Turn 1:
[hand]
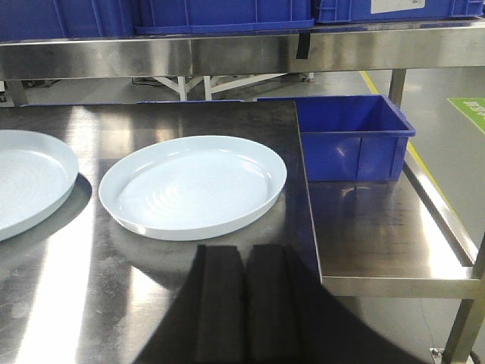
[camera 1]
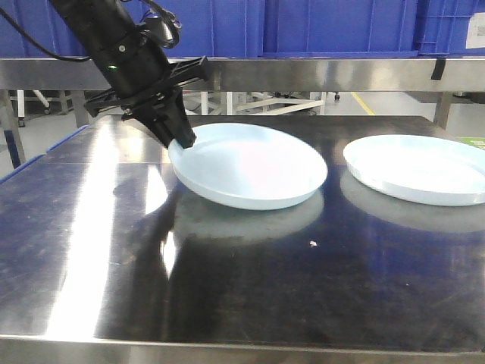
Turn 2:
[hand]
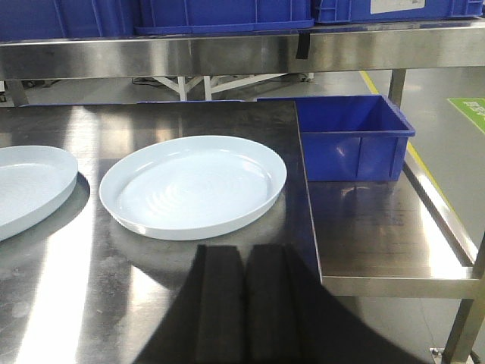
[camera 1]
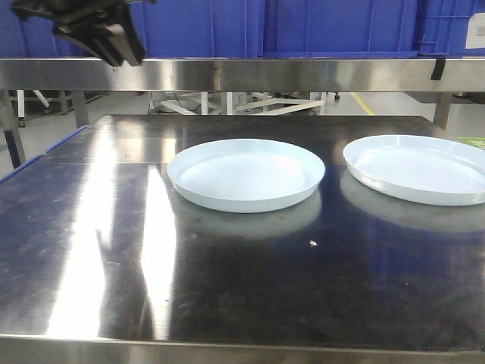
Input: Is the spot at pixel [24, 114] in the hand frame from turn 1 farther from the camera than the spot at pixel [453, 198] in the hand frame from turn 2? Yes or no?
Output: no
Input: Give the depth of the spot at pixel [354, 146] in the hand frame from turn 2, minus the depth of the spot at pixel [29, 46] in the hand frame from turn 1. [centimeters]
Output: 51.9 centimeters
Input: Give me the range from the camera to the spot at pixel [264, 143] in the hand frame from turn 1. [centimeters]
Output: 47.5 centimeters
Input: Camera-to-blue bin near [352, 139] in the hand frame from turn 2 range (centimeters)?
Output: 111.4 centimeters
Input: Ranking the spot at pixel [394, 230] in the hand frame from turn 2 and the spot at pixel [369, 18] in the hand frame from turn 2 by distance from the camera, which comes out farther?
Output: the spot at pixel [394, 230] in the hand frame from turn 2
